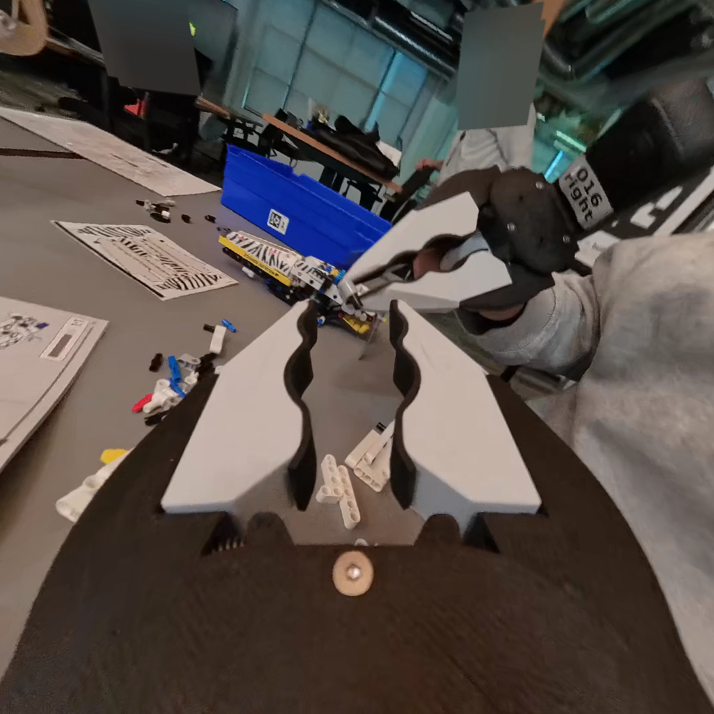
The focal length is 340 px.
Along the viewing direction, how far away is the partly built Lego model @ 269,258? 39.1 centimeters
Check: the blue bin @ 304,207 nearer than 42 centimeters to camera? no
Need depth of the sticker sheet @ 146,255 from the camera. 35.4 centimeters
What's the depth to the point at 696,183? 58.4 centimeters
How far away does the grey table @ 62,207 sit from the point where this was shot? 35.7 centimeters
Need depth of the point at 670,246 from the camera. 31.9 centimeters
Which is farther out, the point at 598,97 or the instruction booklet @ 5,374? the point at 598,97
